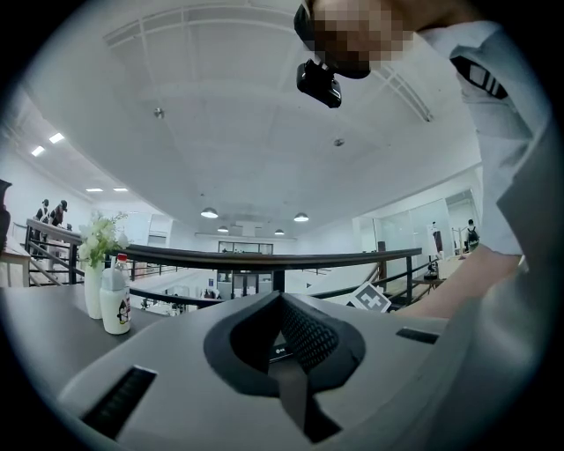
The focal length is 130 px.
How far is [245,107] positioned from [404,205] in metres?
5.156

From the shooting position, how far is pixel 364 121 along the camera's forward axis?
207.9cm

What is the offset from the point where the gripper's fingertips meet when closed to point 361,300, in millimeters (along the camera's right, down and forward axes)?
(130, 78, 81)

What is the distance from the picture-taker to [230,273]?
25.010 feet

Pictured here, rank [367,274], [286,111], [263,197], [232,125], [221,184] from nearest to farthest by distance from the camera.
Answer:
1. [286,111]
2. [232,125]
3. [367,274]
4. [221,184]
5. [263,197]

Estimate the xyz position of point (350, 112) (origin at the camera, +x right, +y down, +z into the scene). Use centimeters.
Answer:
(133.6, -220.3, 195.8)

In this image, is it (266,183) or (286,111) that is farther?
(266,183)

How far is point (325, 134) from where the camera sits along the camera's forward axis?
2563mm

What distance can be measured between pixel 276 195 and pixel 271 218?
2205mm

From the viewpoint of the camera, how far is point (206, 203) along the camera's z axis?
5361 mm

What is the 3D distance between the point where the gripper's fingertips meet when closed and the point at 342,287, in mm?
2861

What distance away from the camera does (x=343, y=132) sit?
8.039ft

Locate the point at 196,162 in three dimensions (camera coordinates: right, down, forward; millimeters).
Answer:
(-2456, -1798, 3231)

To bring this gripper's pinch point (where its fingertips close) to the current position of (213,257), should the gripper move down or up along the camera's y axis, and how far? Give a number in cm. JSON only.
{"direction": "down", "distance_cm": 9.4}

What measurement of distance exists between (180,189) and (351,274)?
565.0 centimetres

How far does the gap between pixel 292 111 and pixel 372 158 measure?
2.398 metres

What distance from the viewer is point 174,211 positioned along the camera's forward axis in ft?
12.809

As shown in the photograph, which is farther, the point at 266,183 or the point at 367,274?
the point at 266,183

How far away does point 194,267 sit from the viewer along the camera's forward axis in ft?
1.737

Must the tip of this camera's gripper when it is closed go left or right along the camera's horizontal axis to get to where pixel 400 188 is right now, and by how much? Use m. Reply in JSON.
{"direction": "right", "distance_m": 2.637}

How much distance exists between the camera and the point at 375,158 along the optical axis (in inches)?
111.28

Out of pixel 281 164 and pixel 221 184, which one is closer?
pixel 281 164

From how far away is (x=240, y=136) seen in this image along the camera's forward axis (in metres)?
2.661

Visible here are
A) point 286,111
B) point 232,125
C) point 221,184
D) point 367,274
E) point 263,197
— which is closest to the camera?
point 286,111

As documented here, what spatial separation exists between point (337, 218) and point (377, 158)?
2.243m

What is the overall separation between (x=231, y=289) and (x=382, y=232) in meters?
8.442

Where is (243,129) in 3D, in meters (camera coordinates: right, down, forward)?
(-0.826, -2.091, 2.468)
